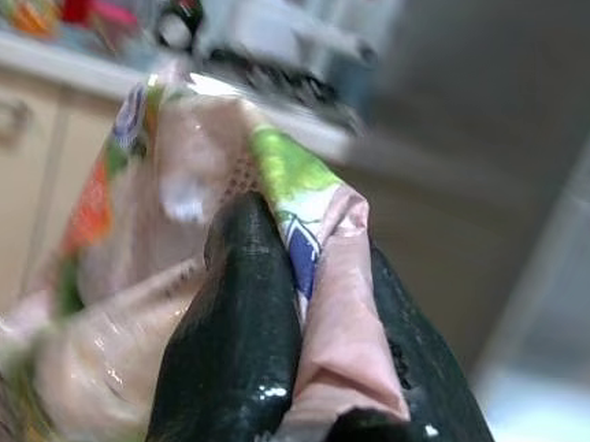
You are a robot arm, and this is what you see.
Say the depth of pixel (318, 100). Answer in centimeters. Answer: 84.6 centimeters or so.
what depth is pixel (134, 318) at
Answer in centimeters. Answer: It's 11.0 centimeters away.
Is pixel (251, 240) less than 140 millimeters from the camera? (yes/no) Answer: Yes
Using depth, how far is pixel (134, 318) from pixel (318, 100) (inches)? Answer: They're about 30.2 inches apart.
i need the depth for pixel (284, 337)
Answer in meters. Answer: Around 0.061 meters.
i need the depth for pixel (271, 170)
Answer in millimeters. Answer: Somewhere near 84 millimeters.
